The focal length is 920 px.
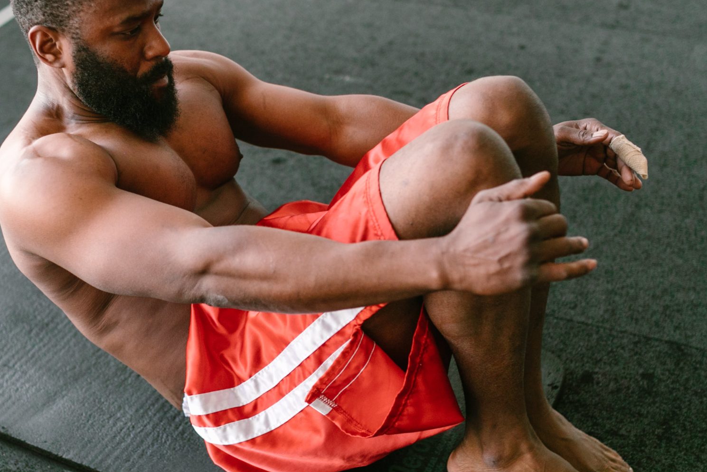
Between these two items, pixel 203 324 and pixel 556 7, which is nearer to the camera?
pixel 203 324

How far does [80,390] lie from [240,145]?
4.02ft

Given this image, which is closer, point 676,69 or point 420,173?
point 420,173

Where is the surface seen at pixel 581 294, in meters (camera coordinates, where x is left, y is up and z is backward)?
(-0.54, -0.14, -2.25)

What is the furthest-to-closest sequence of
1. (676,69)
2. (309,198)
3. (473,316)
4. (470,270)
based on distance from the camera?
(676,69), (309,198), (473,316), (470,270)

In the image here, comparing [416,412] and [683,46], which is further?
[683,46]

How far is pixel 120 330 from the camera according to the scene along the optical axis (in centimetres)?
162

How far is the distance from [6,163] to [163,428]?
0.64 m

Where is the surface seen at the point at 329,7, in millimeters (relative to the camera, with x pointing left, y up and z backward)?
(102, 970, -3899)

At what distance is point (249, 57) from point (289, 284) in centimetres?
237

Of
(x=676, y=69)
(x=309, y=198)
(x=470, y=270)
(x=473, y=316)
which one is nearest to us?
(x=470, y=270)

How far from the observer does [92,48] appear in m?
1.48

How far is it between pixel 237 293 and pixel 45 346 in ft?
3.15

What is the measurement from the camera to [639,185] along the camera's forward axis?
1604 mm

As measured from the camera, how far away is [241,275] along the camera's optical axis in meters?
1.24

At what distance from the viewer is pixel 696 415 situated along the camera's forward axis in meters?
1.88

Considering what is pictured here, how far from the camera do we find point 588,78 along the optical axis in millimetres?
3303

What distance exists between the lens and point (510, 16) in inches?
150

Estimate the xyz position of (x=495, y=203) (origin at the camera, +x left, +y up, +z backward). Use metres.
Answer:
(-0.17, 0.04, -1.14)

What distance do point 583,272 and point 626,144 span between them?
554 millimetres

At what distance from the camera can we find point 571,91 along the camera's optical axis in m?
3.21

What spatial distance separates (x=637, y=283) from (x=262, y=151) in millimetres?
1205

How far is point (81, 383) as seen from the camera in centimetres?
192
